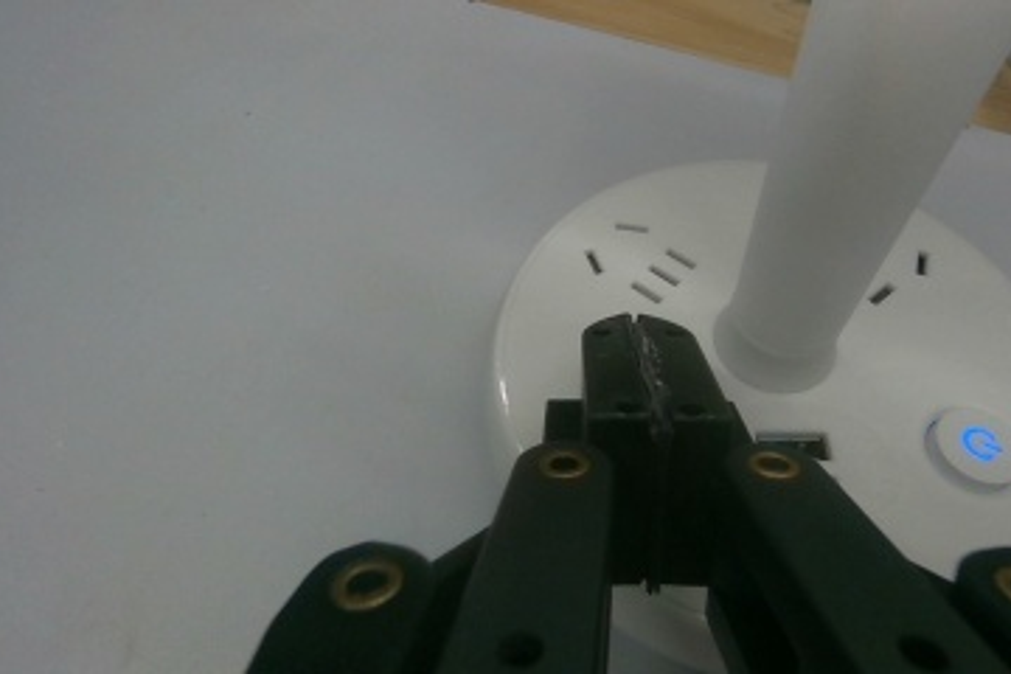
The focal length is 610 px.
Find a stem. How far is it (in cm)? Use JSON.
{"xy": [852, 183], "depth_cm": 7.9}
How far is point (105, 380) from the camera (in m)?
0.16
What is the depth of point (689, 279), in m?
0.14
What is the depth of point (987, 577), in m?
0.06
